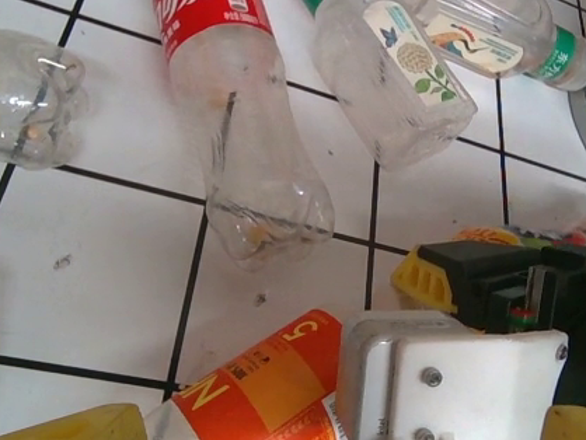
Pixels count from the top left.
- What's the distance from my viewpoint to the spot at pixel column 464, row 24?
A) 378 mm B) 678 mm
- A
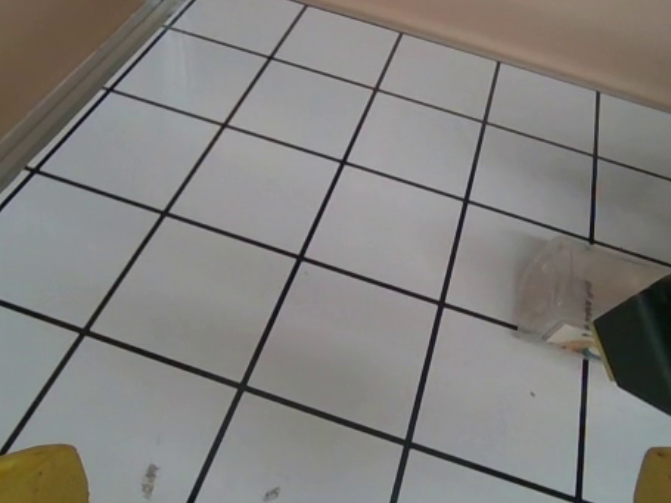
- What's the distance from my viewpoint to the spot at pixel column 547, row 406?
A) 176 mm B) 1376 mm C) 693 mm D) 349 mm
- D
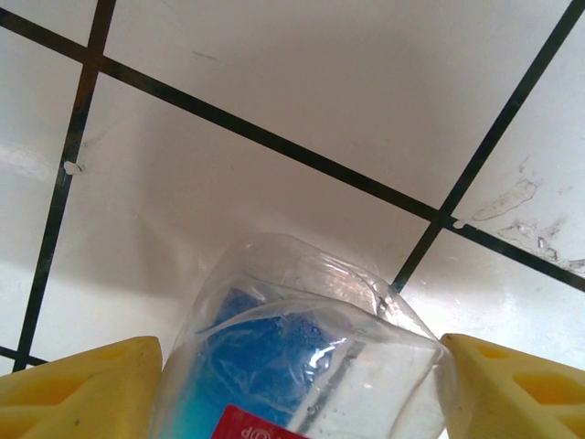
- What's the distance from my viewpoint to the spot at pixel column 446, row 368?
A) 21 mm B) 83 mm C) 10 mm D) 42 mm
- B
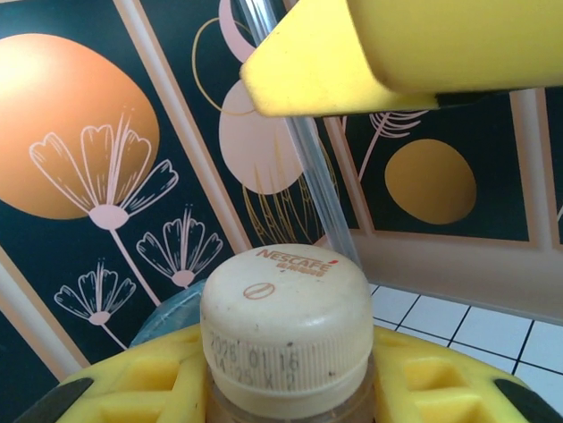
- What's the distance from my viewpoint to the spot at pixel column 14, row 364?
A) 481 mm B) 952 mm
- A
